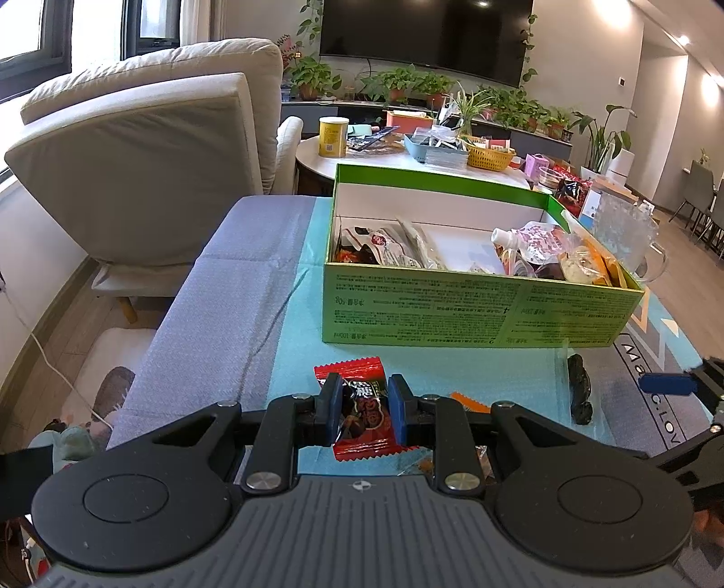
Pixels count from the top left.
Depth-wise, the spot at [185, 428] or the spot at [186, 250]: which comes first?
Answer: the spot at [185, 428]
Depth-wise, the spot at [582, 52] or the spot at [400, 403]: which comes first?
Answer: the spot at [400, 403]
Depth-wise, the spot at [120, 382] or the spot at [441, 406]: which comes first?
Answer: the spot at [441, 406]
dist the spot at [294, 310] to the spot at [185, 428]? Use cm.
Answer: 18.9 cm
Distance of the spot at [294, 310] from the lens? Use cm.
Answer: 26.5 cm
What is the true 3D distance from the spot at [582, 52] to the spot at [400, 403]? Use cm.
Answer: 335.9 cm
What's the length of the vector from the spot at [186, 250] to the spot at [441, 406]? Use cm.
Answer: 80.0 cm
